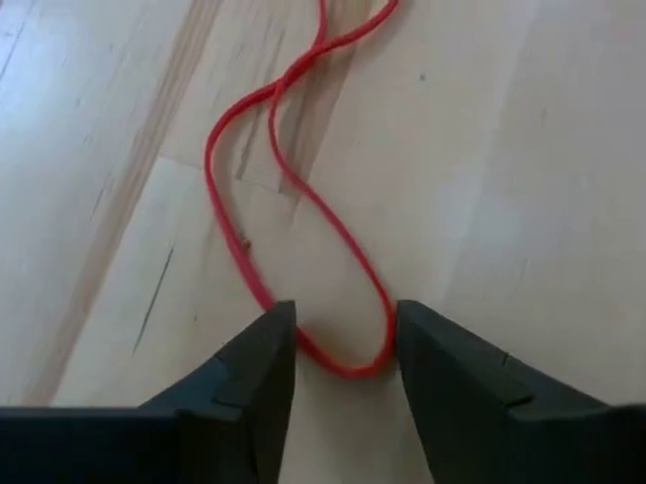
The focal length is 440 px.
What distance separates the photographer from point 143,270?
0.100 meters

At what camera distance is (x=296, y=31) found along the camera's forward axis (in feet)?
0.351

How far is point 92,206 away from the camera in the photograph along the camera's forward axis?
104mm

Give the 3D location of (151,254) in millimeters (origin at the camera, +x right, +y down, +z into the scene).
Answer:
(-40, 3, 101)

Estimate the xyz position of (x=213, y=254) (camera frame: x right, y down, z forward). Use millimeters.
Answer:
(-25, 3, 100)

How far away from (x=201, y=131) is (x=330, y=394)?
0.068 meters

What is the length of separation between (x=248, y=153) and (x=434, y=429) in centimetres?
7.1

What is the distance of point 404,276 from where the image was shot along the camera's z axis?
96mm

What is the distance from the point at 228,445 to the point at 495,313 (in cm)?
6.7

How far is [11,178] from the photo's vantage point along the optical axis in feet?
0.349

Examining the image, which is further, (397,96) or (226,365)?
(397,96)

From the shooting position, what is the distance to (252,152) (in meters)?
0.103

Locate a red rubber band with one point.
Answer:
(330, 215)

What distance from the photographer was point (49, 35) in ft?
0.367

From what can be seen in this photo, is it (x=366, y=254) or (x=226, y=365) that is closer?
(x=226, y=365)

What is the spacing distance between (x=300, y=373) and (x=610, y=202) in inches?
3.02

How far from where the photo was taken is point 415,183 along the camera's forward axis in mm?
99

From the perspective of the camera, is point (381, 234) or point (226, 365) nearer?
point (226, 365)
